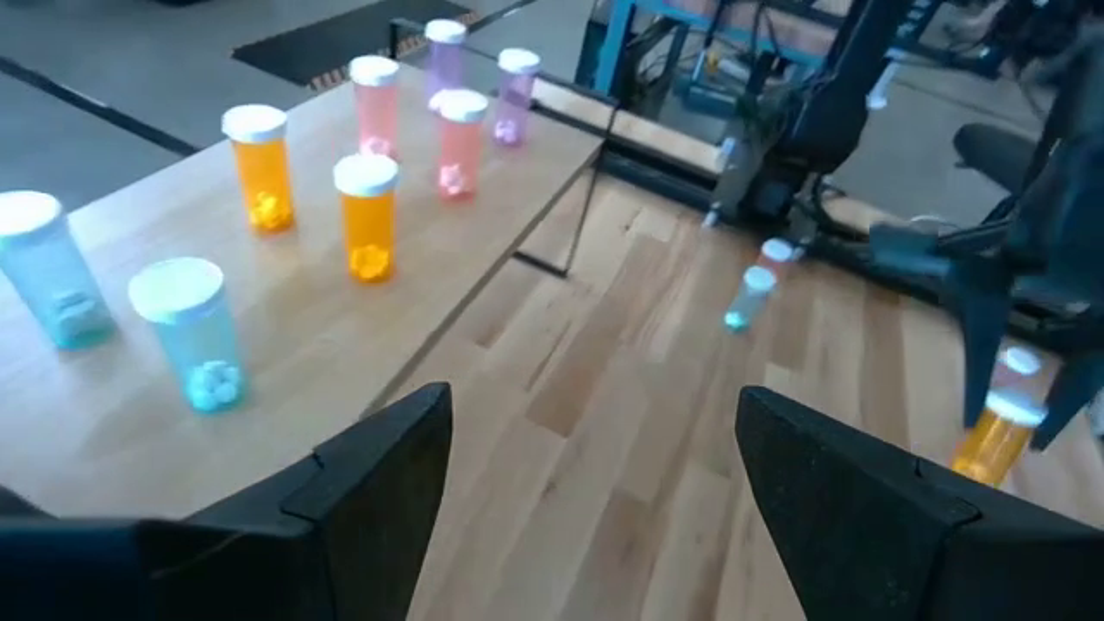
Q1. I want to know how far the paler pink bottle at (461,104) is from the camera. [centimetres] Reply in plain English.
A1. From where the picture was taken, the paler pink bottle at (461,104) is about 32 cm away.

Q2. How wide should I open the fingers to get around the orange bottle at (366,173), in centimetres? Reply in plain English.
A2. The orange bottle at (366,173) measures 2 cm across.

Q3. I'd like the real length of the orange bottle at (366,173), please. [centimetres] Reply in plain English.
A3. The true length of the orange bottle at (366,173), not its pixel size, is 6 cm.

